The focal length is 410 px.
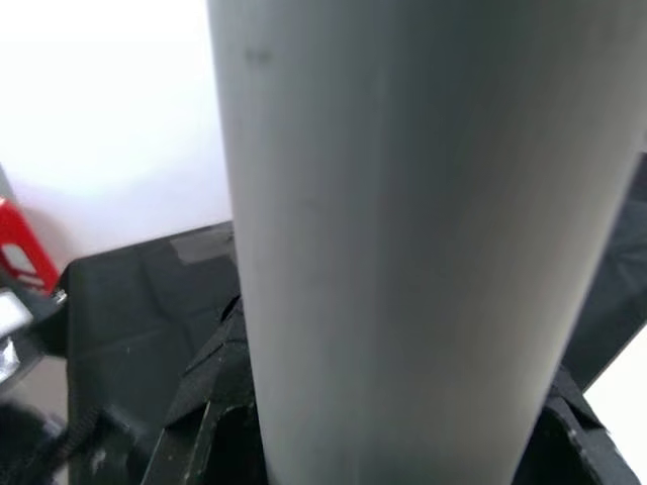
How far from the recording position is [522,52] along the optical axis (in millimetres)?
37

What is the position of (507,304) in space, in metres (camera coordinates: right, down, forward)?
(0.022, 0.008, 0.048)

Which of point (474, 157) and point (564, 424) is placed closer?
point (474, 157)

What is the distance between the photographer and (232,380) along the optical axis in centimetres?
6.4

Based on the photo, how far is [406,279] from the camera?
0.152ft

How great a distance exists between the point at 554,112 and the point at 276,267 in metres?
0.035

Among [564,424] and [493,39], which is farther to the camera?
[564,424]

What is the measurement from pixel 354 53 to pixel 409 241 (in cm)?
2.0

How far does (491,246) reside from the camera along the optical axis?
0.145 feet

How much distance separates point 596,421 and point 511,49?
0.058 meters

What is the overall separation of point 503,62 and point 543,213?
1.7 cm

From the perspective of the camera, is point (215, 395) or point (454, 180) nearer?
point (454, 180)

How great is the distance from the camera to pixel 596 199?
45 mm

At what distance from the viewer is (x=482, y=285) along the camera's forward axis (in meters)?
0.046

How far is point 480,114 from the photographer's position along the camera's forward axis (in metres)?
0.039

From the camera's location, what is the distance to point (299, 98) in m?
0.041

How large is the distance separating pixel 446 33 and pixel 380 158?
0.49 inches

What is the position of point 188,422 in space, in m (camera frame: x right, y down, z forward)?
(-0.020, 0.028, 0.060)

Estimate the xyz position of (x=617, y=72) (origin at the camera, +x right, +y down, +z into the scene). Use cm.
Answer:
(2.8, -1.6, 3.9)

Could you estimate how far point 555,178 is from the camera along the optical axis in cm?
4.2

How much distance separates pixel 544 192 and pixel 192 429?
0.057 m
